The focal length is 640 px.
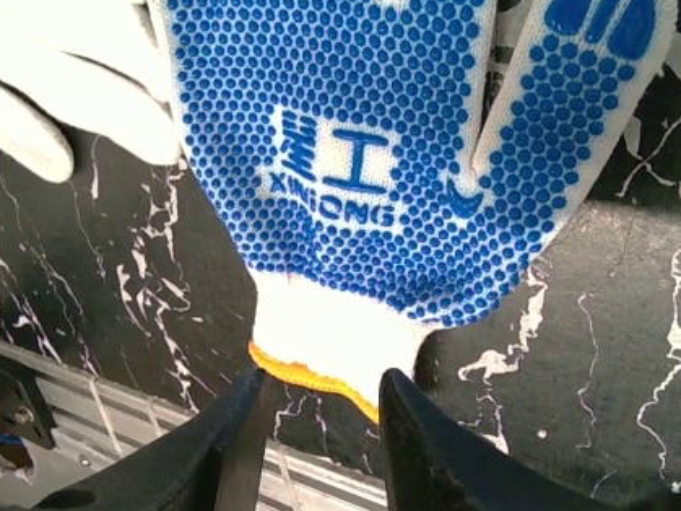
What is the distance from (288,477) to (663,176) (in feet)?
0.738

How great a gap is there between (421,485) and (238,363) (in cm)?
21.0

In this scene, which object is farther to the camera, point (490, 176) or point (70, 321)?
point (70, 321)

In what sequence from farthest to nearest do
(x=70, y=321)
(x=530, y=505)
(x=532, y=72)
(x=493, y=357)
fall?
1. (x=70, y=321)
2. (x=493, y=357)
3. (x=532, y=72)
4. (x=530, y=505)

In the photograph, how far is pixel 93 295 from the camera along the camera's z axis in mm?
319

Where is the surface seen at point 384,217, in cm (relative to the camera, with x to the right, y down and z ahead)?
(1.3, -1.1, 19.0)

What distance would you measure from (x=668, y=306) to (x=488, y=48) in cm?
8.2

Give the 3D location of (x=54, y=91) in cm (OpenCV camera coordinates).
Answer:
(-10.9, -6.2, 24.5)

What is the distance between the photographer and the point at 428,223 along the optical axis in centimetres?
18.4

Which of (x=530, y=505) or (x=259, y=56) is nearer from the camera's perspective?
(x=530, y=505)

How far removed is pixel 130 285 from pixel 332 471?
0.127 meters

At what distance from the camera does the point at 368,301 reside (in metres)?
0.207

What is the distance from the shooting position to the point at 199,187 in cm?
23.9

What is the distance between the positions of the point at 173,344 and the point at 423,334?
14.7 centimetres

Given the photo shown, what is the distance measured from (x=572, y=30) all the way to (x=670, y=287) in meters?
0.071

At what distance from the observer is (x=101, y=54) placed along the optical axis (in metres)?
0.223

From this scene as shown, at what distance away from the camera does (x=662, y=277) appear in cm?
16.4

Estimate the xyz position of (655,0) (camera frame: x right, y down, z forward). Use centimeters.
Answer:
(6.3, -5.1, 13.0)

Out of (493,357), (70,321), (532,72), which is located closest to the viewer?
(532,72)

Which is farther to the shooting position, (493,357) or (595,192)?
(493,357)

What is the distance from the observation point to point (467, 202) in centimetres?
17.3

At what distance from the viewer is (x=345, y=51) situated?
0.572ft

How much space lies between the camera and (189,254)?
10.29 inches
